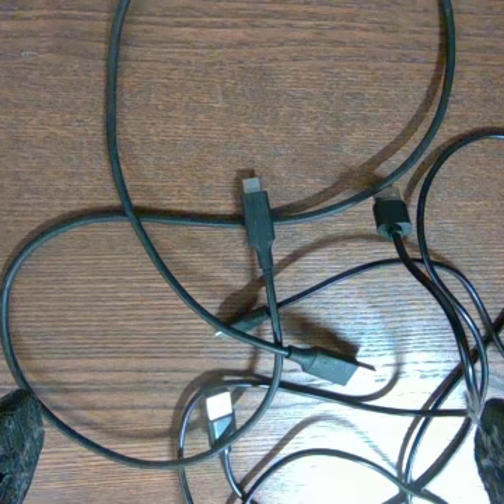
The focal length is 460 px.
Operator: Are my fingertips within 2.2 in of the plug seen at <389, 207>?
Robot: no
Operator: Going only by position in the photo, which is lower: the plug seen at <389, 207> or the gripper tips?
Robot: the gripper tips
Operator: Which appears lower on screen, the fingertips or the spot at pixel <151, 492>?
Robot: the spot at pixel <151, 492>
